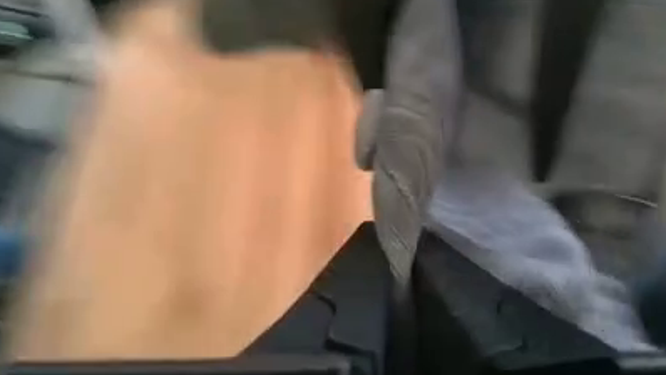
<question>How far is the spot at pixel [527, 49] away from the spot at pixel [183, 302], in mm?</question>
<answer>Close to 403 mm.</answer>
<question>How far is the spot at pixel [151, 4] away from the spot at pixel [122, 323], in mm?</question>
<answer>Close to 446 mm.</answer>
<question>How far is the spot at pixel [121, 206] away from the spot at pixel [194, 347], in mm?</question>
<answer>Close to 201 mm.</answer>
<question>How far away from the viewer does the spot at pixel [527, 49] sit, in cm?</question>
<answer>Somewhere near 11.9 cm.</answer>
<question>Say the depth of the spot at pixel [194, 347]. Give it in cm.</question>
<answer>43.5 cm.</answer>
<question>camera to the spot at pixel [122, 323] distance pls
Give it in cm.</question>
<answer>Approximately 48.7 cm.</answer>
